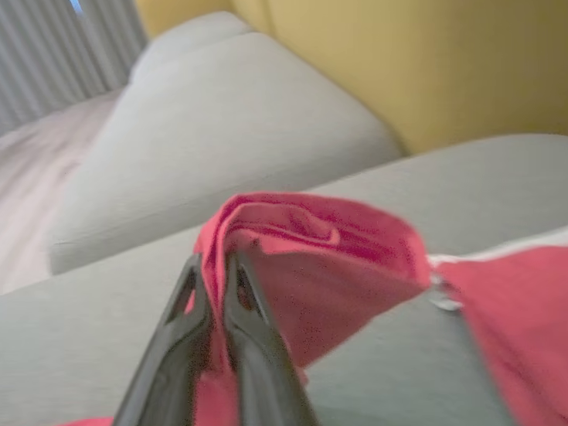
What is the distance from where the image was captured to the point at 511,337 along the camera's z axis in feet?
0.554

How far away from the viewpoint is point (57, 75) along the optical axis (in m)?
3.125

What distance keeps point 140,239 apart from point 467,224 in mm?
384

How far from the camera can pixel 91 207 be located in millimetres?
531

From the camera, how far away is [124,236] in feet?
1.633

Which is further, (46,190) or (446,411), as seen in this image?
(46,190)

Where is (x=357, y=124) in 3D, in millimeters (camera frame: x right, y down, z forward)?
(98, -122, 557)

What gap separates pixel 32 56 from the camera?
3006mm

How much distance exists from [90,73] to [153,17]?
3.975 ft

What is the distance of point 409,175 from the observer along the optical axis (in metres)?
0.379

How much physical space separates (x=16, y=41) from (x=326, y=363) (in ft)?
12.681

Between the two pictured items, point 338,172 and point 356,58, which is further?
point 356,58

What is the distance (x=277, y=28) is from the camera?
132.5 cm

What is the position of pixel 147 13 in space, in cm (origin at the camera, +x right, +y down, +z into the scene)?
(-85.4, -126.5, 234.0)

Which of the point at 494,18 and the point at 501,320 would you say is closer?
the point at 501,320

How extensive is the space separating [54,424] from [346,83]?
698mm

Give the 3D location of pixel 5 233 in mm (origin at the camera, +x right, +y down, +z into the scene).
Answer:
(-1124, 80, 1367)

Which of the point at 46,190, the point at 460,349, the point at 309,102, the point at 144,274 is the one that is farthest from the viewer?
the point at 46,190

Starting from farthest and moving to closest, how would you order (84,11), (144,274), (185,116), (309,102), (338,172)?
(84,11) > (185,116) > (309,102) > (338,172) > (144,274)

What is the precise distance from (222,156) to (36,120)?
3584mm

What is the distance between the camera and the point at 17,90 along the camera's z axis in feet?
10.157

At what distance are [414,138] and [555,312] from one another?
1.348 ft

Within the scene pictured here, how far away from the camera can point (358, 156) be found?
52.7cm
